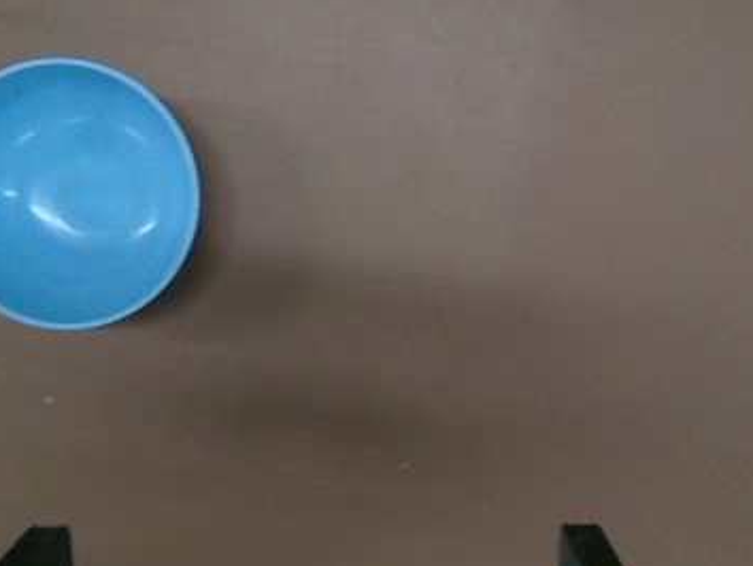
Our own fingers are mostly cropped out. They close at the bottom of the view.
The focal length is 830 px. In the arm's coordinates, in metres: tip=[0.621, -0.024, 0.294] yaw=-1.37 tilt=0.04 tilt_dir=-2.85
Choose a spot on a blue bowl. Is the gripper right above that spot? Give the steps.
Blue bowl: pixel (62, 173)
Spot straight below the gripper: (351, 272)
Error right in the picture ~ -0.154 m
Error up in the picture ~ 0.059 m
Picture right, in the arm's axes = (cos(yaw), sin(yaw)) = (cos(-1.37), sin(-1.37)) = (0.199, -0.980)
Picture up, in the arm's axes = (-sin(yaw), cos(yaw)) = (0.980, 0.199)
Move = error right * picture right + error up * picture up = -0.154 * (0.199, -0.980) + 0.059 * (0.980, 0.199) = (0.027, 0.163) m
New position = tip + move = (0.621, -0.024) + (0.027, 0.163) = (0.648, 0.139) m
Length of the move = sqrt(0.027**2 + 0.163**2) = 0.165 m
Lined up (within 0.02 m)? 0.165 >= 0.02, so no
